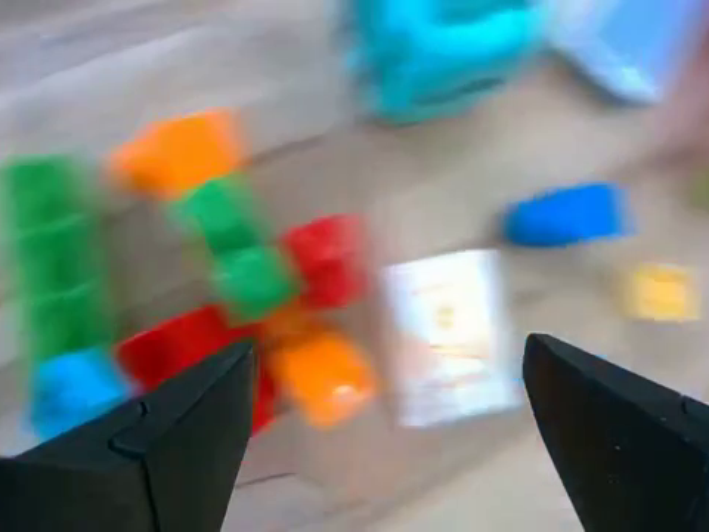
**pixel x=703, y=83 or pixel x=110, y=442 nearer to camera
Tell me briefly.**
pixel x=110, y=442

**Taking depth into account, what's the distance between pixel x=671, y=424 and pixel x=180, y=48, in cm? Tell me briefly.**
Around 29 centimeters, point to point.

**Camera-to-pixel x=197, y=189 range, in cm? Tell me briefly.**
20 centimeters.

